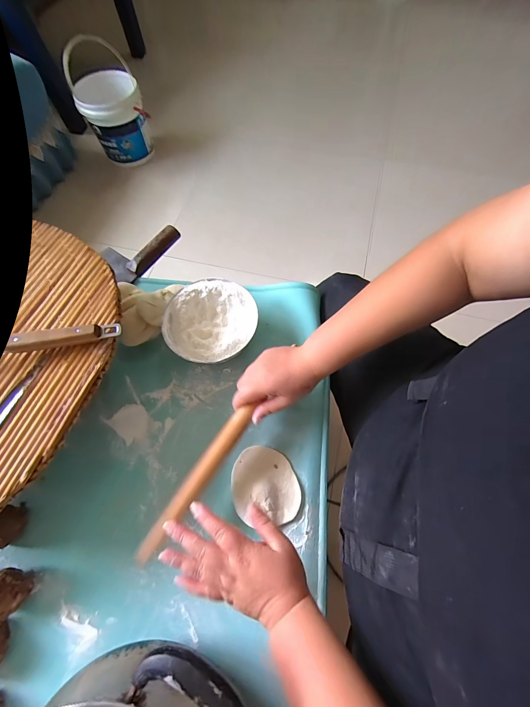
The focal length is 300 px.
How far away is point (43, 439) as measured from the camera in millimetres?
317

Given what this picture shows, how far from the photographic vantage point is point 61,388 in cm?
34.1

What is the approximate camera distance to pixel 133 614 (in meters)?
0.358

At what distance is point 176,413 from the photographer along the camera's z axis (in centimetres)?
45.9

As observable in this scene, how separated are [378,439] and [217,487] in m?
0.232

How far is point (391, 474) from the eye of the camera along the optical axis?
28.9 cm

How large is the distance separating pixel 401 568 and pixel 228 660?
0.261 m

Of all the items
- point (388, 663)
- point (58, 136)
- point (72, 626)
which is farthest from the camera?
point (58, 136)

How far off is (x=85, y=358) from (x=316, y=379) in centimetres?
28.1

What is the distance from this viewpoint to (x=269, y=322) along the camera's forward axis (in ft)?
1.683

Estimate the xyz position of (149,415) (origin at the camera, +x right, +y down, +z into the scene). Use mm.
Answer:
(-177, 95, 459)

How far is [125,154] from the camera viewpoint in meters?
1.369

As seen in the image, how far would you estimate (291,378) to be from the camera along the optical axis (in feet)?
1.229

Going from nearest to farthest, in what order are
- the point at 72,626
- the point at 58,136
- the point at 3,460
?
the point at 3,460, the point at 72,626, the point at 58,136

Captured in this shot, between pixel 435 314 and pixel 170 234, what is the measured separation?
0.494 meters

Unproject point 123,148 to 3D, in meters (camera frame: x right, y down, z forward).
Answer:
(-0.639, -0.925, 1.343)

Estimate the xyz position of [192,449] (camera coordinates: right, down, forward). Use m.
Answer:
(-0.107, 0.141, 0.436)

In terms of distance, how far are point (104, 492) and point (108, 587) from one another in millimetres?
110

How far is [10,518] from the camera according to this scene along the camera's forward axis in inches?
15.04

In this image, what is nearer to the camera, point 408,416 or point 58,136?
point 408,416

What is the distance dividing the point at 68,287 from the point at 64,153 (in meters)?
1.429

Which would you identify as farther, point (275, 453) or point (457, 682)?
point (275, 453)
